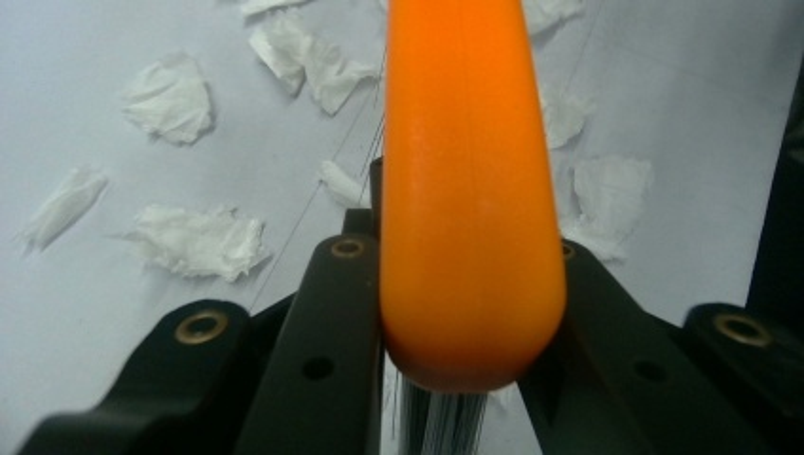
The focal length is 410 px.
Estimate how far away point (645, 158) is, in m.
0.204
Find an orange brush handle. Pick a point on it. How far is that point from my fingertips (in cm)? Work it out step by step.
Where the fingertips would meet: at (420, 209), depth: about 10.8 cm
Orange brush handle: at (473, 291), depth: about 6.2 cm
Forward = object depth - fingertip depth = 6.2 - 10.8 = -4.6 cm
Right of the fingertips: about 0.6 cm
Down from the fingertips: about 1.4 cm
Total distance = sqrt(forward^2 + right^2 + down^2) = sqrt((-4.6)^2 + 0.6^2 + 1.4^2) = 4.8 cm
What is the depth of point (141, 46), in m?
0.220
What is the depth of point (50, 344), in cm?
17.9
